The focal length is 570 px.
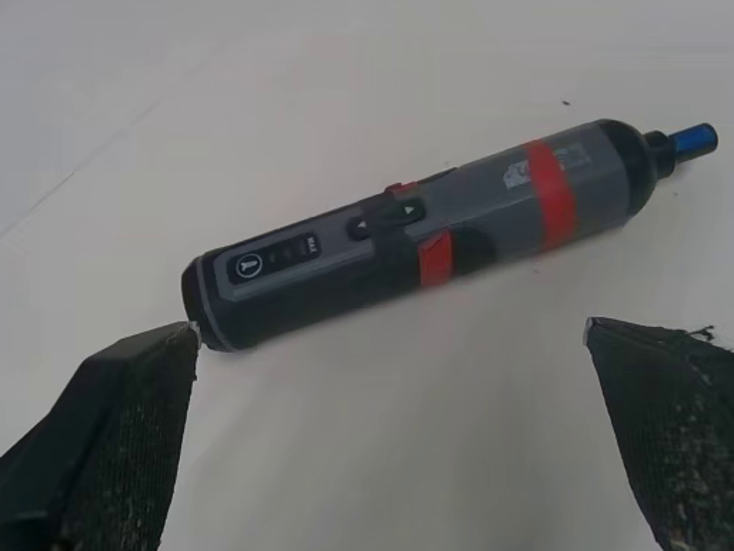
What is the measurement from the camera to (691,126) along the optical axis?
201mm

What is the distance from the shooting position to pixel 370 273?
0.170m

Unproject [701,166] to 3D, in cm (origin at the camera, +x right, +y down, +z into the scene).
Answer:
(11.2, -3.7, 19.2)

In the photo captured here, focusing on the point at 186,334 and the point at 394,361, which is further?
the point at 394,361

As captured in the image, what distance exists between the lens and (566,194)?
0.170 meters

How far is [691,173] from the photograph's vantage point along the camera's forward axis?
0.191 m

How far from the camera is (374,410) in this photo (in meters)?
0.165

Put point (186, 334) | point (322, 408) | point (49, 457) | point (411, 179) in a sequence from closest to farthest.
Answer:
point (49, 457) < point (186, 334) < point (322, 408) < point (411, 179)

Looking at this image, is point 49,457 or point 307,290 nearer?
point 49,457

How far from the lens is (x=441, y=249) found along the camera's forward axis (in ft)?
0.557

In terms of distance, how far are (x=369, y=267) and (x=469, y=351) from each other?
0.039m

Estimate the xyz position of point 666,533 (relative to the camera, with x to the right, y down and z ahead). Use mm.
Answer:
(41, 36, 78)

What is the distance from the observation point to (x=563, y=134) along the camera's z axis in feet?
0.589

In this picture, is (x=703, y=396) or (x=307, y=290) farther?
(x=307, y=290)

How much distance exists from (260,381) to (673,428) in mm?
127

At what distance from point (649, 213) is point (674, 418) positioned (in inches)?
5.09

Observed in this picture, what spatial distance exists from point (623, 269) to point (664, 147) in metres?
0.041

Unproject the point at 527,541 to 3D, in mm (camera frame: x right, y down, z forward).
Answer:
(37, 62, 130)

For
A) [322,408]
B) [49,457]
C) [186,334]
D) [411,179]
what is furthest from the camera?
[411,179]

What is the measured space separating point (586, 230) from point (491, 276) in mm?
32

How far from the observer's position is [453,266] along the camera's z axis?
0.568ft

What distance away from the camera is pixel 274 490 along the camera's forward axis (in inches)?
6.01
